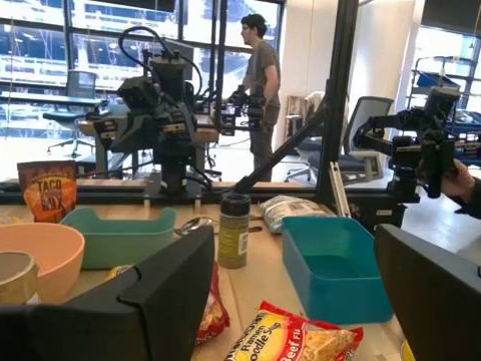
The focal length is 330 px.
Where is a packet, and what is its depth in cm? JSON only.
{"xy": [283, 337], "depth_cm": 29.8}
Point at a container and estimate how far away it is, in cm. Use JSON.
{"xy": [327, 244], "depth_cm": 54.2}
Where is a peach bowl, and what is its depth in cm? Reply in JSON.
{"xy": [51, 241], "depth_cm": 40.0}
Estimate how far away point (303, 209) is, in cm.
63.0
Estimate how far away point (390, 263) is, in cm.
9.7
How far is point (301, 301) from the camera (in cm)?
41.6
